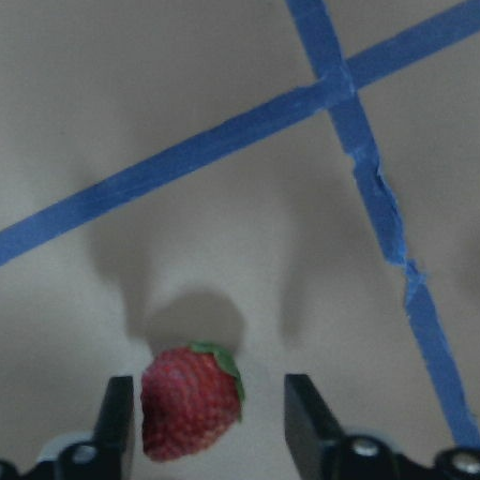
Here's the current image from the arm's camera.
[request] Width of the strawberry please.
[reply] 1.3 inches
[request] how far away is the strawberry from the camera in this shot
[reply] 6.1 inches
